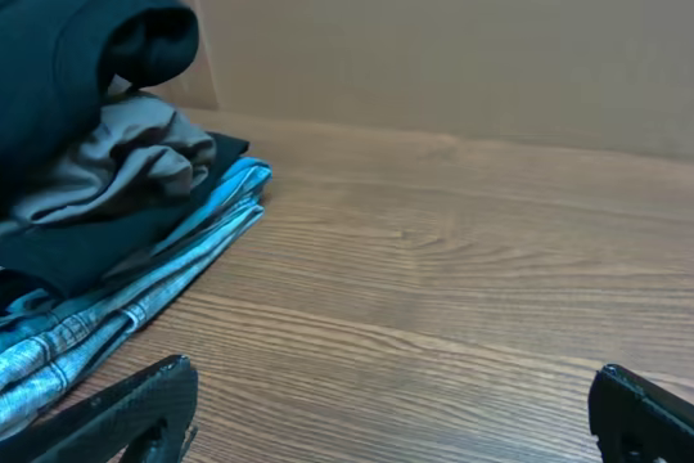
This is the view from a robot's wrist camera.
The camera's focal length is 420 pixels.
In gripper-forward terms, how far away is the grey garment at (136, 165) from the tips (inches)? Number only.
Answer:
7.6
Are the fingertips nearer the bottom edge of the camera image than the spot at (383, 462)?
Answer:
Nope.
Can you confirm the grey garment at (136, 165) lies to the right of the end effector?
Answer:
Nope.
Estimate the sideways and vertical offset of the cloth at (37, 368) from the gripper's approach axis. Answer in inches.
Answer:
8.3 to the left / 4.2 down
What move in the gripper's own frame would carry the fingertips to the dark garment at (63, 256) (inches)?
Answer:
7.4 to the left / 1.7 down / 5.2 forward
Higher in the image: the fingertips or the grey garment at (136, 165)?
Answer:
The grey garment at (136, 165).
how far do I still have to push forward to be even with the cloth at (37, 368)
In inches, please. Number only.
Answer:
4.4
